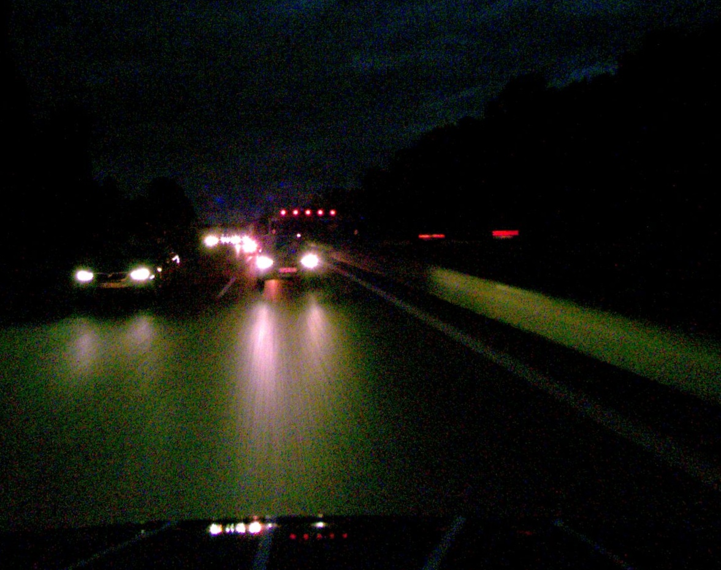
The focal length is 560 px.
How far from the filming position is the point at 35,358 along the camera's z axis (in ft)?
24.3

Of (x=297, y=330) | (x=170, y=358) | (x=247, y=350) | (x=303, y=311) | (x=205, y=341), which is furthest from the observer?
(x=303, y=311)

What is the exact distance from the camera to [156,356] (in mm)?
7458

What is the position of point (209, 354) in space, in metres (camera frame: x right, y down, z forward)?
(-2.08, 0.97, 7.58)

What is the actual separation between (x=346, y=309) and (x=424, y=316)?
1.74 metres

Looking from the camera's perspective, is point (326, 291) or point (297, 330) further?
point (326, 291)

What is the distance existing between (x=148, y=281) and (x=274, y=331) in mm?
4804

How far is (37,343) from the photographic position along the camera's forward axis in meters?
8.40

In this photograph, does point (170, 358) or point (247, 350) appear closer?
point (170, 358)

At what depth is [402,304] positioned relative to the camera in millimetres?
12560

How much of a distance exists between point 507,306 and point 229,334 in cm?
449

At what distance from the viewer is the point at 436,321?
10311mm

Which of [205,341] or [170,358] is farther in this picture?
[205,341]

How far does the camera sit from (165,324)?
10.2m

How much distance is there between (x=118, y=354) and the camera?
762 centimetres

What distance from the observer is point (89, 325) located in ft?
32.5

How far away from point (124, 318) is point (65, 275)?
13832 mm

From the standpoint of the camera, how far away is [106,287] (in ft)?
40.3

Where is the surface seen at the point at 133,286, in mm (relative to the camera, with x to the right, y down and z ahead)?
(-5239, 55, 12416)

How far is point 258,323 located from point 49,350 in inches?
141

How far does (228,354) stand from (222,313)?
4050mm

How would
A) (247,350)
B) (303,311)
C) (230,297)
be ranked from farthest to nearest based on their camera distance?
1. (230,297)
2. (303,311)
3. (247,350)

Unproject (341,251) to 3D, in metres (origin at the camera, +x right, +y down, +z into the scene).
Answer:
(-1.04, -1.77, 30.31)
